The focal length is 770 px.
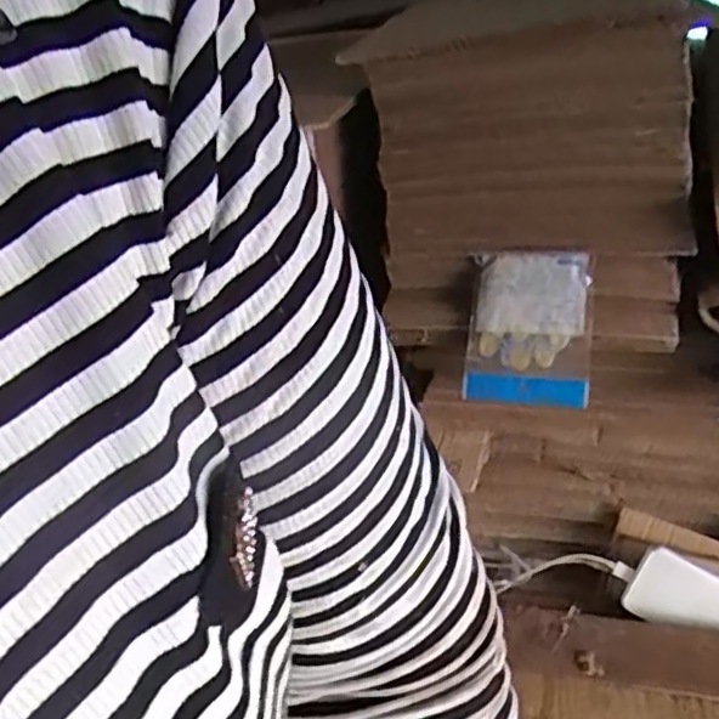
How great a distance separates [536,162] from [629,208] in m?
0.109

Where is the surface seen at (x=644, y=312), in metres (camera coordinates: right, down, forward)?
(0.306, -0.050, 0.823)

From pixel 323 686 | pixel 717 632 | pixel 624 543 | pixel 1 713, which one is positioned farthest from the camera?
pixel 624 543

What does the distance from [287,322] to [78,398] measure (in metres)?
0.064

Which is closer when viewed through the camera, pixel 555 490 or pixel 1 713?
pixel 1 713

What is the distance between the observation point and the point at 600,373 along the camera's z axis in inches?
34.56

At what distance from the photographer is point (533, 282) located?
2.794 feet

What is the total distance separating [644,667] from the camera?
731 mm

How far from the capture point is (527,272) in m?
0.858

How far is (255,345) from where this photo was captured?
19.8 centimetres

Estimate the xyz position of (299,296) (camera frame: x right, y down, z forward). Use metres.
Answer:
(-0.016, -0.017, 0.207)

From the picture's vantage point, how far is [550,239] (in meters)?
0.838

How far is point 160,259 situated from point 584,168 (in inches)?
27.73

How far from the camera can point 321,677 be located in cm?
26.9

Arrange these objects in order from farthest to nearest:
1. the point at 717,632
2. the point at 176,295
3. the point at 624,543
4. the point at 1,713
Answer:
the point at 624,543 → the point at 717,632 → the point at 176,295 → the point at 1,713

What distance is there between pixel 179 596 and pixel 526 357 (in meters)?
0.719

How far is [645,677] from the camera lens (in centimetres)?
72.3

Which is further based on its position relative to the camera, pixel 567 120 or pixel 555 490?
pixel 555 490

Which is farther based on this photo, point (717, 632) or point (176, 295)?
point (717, 632)

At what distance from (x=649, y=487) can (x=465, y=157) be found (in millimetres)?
426

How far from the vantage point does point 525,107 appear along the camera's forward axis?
80.2 centimetres

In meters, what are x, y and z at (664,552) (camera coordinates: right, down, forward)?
(0.317, 0.200, 0.797)

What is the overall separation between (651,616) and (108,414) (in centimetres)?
77.2
